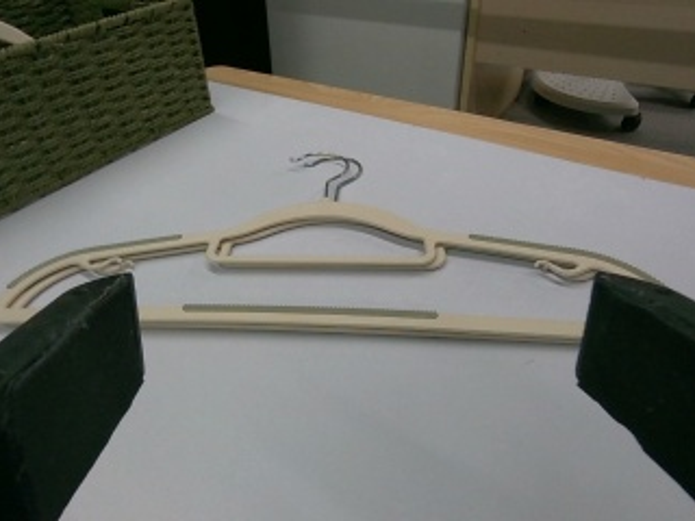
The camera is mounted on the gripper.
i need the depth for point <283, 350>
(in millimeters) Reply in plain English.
The range from the camera to point <283, 350> is 260 mm.
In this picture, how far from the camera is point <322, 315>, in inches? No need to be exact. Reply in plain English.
Relative to the camera, point <322, 315> sits at a depth of 11 in.
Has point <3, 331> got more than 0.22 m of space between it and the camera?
Yes
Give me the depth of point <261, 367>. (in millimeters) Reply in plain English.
In this image, the depth of point <261, 367> is roughly 251 mm.
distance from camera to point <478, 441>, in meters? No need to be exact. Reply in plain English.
Looking through the camera, point <478, 441> is about 0.22 m away.
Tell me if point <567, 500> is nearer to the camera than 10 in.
Yes
